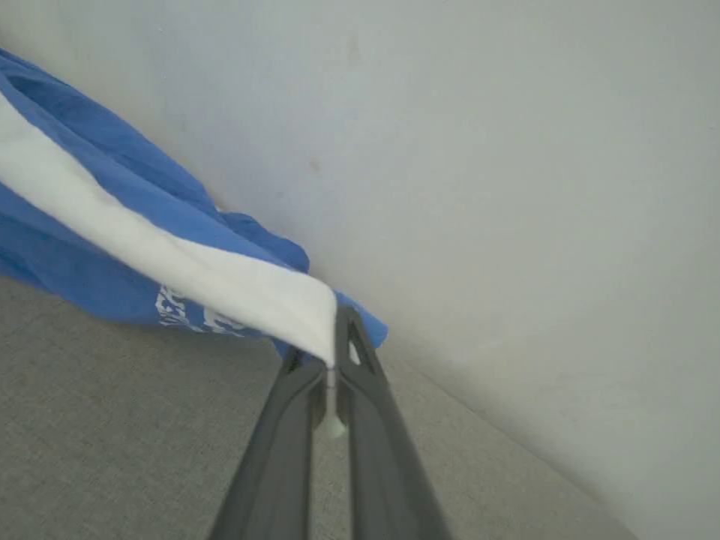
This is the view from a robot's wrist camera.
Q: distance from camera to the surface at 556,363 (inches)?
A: 12.2 inches.
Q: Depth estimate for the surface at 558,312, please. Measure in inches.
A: 11.2 inches.
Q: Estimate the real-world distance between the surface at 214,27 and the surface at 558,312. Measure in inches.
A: 13.2 inches.
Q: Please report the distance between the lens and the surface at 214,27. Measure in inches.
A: 11.1 inches.
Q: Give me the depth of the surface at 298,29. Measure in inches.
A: 10.1 inches.
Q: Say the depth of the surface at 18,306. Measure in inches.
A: 6.8 inches.
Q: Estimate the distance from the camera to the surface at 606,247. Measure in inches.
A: 9.7 inches.
